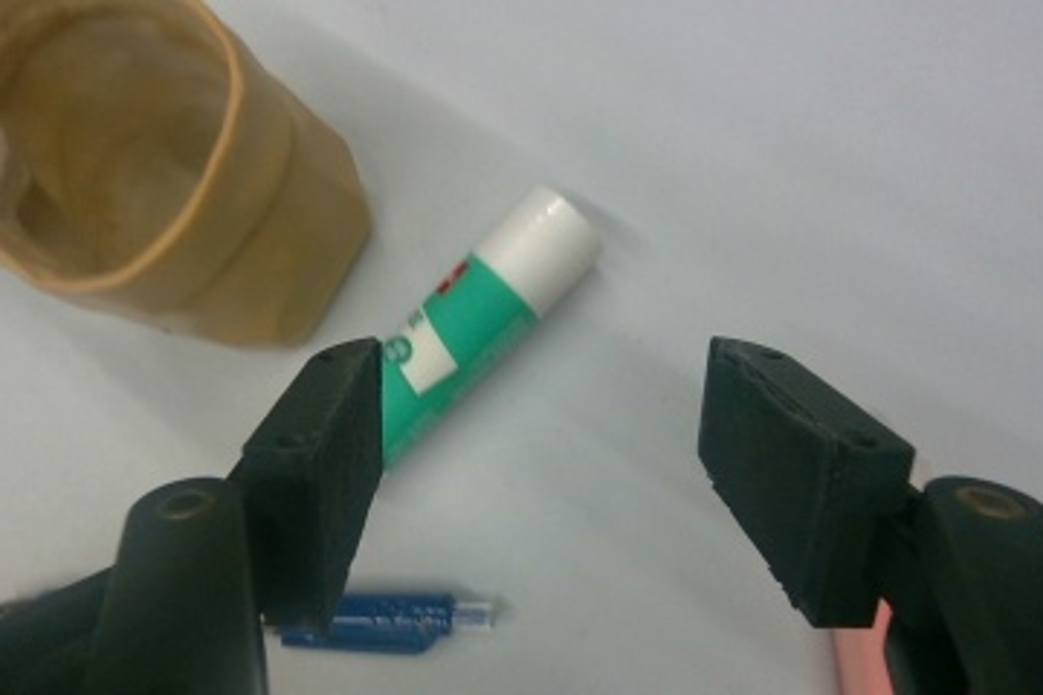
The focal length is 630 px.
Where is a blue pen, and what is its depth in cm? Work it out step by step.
Position in the image: (380, 618)
Opposite edges: (385, 592), (385, 653)
Span in pixels = 653 - 592 = 61 px
Physical span ≈ 1.6 cm
Distance from the camera = focal length * physical span / span in pixels = 630 * 1.6 / 61 = 16.5 cm
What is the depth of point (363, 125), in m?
0.197
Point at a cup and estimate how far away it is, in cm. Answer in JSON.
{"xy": [146, 175], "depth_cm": 19.0}
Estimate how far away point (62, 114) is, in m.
0.155
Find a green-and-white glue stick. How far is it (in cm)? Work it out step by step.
Position in the image: (488, 311)
Opposite edges: (435, 293), (500, 358)
Span in pixels = sqrt((500 - 435)^2 + (358 - 293)^2) = 92 px
Physical span ≈ 2.3 cm
Distance from the camera = focal length * physical span / span in pixels = 630 * 2.3 / 92 = 15.8 cm
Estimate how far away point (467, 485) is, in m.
0.173
